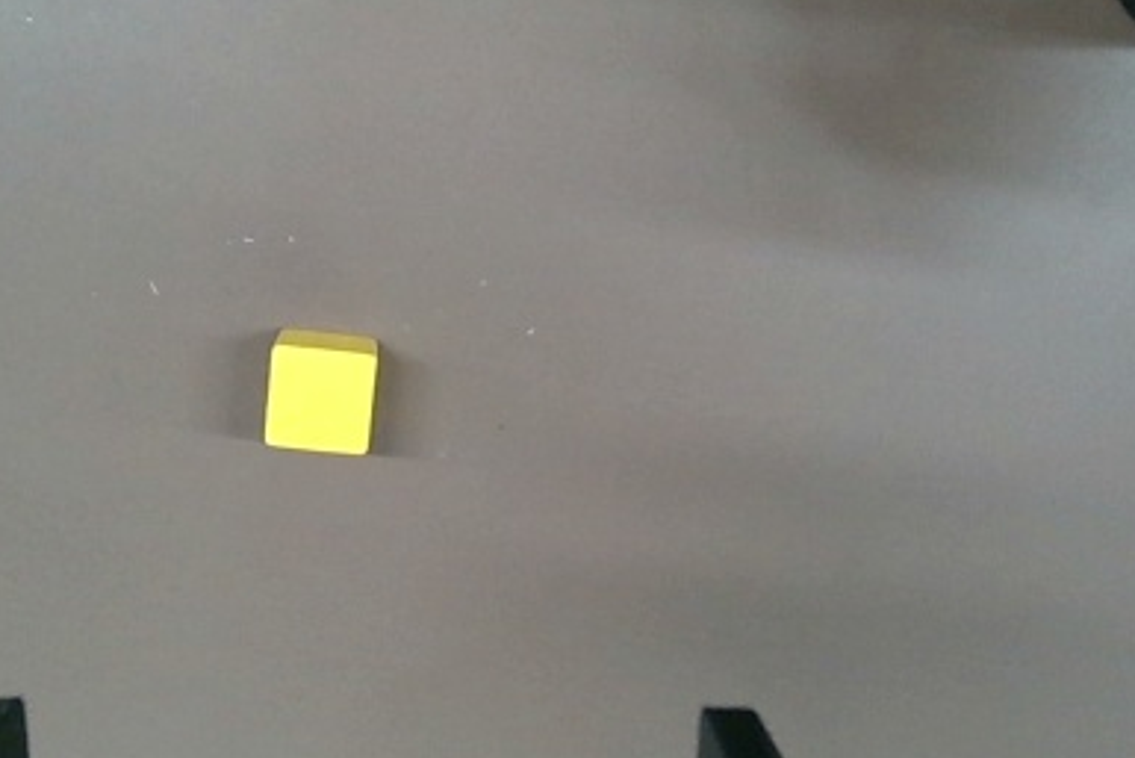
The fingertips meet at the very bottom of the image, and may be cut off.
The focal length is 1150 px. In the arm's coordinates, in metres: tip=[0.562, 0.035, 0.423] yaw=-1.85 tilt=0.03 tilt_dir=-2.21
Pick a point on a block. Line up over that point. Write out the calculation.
Block: at (322, 396)
Spot straight below the gripper: (394, 331)
Error right in the picture ≈ -0.032 m
Error up in the picture ≈ -0.022 m
Picture right, in the arm's axes = (cos(yaw), sin(yaw)) = (cos(-1.85), sin(-1.85)) = (-0.276, -0.961)
Picture up, in the arm's axes = (-sin(yaw), cos(yaw)) = (0.961, -0.276)
Move = error right × picture right + error up × picture up = -0.032 × (-0.276, -0.961) + (-0.022) × (0.961, -0.276) = (-0.012, 0.037) m
Goal = tip + move = (0.562, 0.035) + (-0.012, 0.037) = (0.550, 0.072) m
Distance to move = √((-0.012)² + 0.037²) = 0.039 m
Lined up before the move (within 0.02 m)? 0.039 ≥ 0.02, so no
